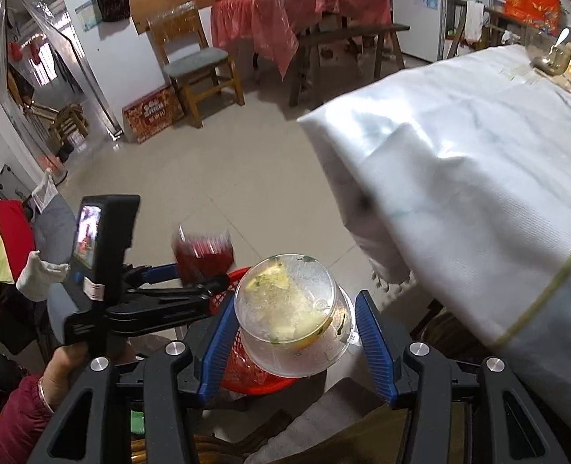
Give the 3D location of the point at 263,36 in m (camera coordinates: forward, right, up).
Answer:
(1.163, -0.132, 1.046)

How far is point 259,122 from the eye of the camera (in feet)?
5.02

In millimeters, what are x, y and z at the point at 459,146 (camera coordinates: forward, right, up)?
(148, 116, 57)

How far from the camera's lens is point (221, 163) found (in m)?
1.34

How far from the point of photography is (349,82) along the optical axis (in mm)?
1702

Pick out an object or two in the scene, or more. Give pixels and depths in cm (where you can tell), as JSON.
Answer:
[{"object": "wooden chair", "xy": [196, 61], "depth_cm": 133.2}, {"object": "wrapper", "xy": [203, 256]}, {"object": "white cloth", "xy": [494, 175], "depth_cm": 12.9}, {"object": "clear lidded plastic bowl", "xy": [284, 281]}, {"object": "red-covered table", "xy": [297, 13], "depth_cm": 101.5}, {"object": "basket", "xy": [250, 377]}]

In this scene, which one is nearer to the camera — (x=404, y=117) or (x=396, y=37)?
(x=404, y=117)

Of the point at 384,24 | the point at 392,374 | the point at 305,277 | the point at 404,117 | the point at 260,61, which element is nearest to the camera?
the point at 392,374

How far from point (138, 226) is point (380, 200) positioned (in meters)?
1.27

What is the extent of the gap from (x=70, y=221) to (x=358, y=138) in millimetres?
997

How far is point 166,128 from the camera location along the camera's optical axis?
5.684 feet

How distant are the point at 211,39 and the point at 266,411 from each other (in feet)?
7.22

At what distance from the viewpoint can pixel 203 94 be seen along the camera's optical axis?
1512 millimetres

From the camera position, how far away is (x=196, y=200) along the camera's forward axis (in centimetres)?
119.6

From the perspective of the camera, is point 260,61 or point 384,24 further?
point 260,61

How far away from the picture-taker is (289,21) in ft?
3.37

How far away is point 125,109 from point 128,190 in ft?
2.17

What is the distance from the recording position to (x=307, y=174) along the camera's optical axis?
1.18 meters
